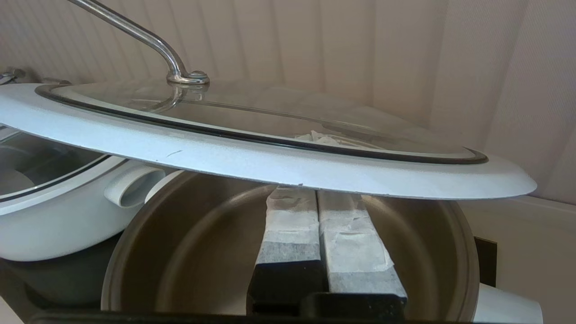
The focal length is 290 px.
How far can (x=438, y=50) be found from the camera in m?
0.34

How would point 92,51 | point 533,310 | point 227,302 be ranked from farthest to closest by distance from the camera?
point 92,51 → point 227,302 → point 533,310

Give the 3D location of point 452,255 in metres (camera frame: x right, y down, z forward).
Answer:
(0.136, 0.077, 0.236)

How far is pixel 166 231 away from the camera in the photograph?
0.34 meters

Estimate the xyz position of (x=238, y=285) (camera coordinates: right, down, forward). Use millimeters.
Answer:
(-57, 141, 328)

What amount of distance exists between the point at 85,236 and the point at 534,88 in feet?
1.98

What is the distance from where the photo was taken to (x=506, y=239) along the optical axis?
0.34m

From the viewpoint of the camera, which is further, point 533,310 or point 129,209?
point 129,209

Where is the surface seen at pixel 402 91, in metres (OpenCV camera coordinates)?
(0.153, -0.096, 0.388)

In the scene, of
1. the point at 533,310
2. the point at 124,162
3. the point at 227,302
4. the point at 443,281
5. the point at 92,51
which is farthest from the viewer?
the point at 92,51

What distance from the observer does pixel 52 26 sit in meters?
0.77

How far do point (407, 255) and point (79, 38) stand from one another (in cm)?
88.9

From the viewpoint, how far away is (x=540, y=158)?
34.0 centimetres

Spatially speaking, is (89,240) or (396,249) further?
(89,240)

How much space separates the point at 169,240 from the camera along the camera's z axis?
1.128 feet

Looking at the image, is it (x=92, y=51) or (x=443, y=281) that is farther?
(x=92, y=51)

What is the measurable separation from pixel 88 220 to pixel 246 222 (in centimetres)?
23.1

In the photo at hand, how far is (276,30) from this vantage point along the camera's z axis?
1.427ft

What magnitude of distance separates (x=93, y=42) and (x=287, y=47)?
1.842 ft

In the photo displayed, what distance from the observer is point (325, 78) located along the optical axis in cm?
44.0

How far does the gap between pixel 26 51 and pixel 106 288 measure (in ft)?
3.74

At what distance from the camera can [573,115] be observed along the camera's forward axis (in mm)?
302

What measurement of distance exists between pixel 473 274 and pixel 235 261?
0.25 metres
